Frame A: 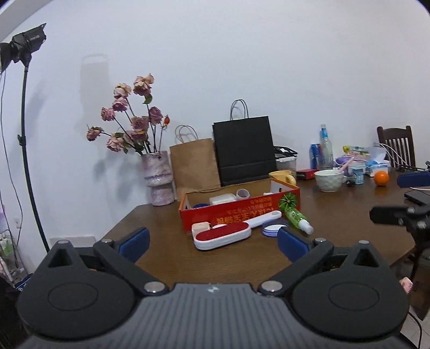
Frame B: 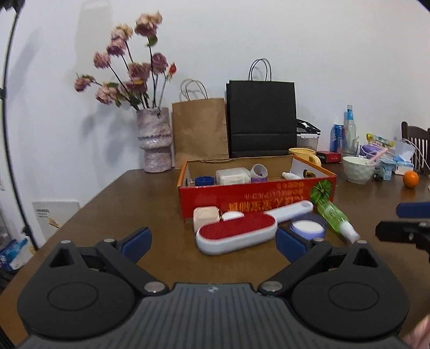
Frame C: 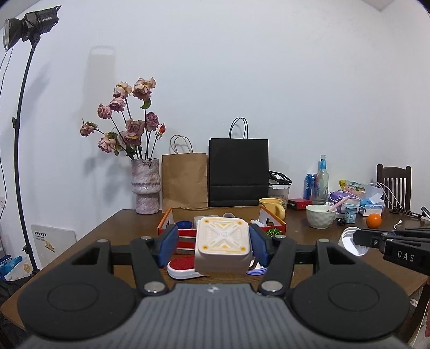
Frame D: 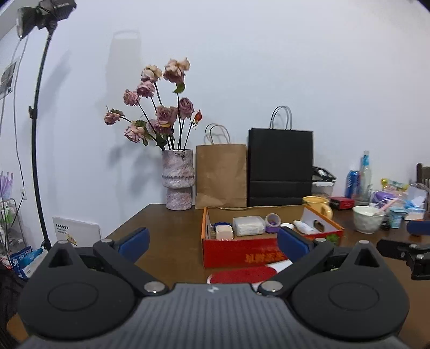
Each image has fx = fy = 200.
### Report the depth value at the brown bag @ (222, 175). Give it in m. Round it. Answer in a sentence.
From the viewpoint of this photo, the brown bag @ (222, 175) is 0.79 meters away.

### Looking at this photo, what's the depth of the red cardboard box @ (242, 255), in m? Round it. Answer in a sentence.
The camera is separated from the red cardboard box @ (242, 255) by 0.38 meters.

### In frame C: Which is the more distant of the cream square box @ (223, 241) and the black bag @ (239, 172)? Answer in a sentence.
Of the pair the cream square box @ (223, 241) and the black bag @ (239, 172), the one farther out is the black bag.

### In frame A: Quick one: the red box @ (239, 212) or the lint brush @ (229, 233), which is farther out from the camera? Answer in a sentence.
Looking at the lint brush @ (229, 233) and the red box @ (239, 212), the one further back is the red box.

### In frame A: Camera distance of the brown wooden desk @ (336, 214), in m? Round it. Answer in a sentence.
Seen from the camera, the brown wooden desk @ (336, 214) lies at a depth of 0.44 meters.

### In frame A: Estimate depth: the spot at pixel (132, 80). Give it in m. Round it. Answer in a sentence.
The scene depth at the spot at pixel (132, 80) is 0.89 meters.

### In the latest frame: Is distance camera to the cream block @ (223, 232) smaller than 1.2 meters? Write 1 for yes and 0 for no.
1

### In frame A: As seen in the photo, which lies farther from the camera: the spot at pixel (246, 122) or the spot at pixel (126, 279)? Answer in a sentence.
Looking at the spot at pixel (246, 122) and the spot at pixel (126, 279), the one further back is the spot at pixel (246, 122).

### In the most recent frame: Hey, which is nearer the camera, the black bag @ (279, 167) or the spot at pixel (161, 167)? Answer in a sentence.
Measured from the camera, the closer of the black bag @ (279, 167) and the spot at pixel (161, 167) is the black bag @ (279, 167).

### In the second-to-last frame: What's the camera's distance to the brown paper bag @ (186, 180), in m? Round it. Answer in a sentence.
The brown paper bag @ (186, 180) is at a depth of 0.87 meters.

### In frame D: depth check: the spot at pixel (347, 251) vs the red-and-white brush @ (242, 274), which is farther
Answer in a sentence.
As for the spot at pixel (347, 251) and the red-and-white brush @ (242, 274), the farther away is the red-and-white brush @ (242, 274).

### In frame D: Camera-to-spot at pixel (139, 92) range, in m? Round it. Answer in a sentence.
From where the picture was taken, the spot at pixel (139, 92) is about 0.58 meters away.

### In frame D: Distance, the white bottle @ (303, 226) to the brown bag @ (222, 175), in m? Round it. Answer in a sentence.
The vector from the white bottle @ (303, 226) to the brown bag @ (222, 175) has a length of 0.38 meters.

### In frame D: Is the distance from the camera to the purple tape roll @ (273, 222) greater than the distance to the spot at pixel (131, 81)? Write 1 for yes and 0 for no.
0

